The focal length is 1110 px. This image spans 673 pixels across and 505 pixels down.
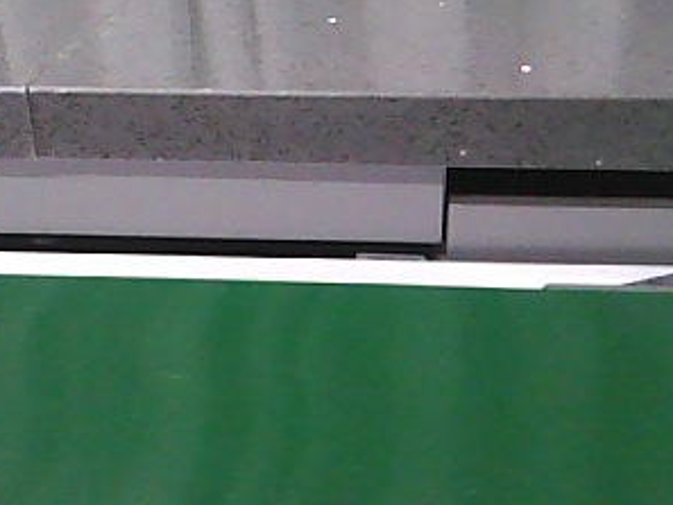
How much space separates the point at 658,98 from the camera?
22.11 inches

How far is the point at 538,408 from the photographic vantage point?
1.154ft

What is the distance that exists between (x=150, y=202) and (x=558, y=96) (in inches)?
8.80

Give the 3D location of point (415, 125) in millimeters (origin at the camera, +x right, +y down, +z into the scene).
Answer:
(40, -65, 575)

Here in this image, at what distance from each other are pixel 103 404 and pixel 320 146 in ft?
0.86

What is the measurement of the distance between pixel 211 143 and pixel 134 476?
29.6cm

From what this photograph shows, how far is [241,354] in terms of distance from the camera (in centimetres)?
38.2

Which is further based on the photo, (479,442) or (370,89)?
(370,89)

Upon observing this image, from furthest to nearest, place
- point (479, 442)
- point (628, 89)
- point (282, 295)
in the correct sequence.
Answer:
point (628, 89), point (282, 295), point (479, 442)

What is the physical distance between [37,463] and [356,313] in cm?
13.3

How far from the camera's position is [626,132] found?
569 mm

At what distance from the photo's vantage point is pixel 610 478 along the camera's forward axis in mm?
318

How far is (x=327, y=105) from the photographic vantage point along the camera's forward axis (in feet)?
1.88

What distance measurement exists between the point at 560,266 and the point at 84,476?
0.36 m

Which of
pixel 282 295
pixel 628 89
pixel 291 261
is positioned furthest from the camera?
pixel 291 261

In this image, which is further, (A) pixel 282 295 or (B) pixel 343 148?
(B) pixel 343 148

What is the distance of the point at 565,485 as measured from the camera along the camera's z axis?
1.031 ft

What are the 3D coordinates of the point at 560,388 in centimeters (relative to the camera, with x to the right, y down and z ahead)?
(7.2, 4.4, 36.3)

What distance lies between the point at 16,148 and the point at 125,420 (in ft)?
0.96

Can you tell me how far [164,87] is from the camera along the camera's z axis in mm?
587

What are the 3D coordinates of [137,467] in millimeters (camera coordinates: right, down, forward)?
(-58, 63, 322)

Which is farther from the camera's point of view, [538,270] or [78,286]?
[538,270]

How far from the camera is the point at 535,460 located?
12.83 inches
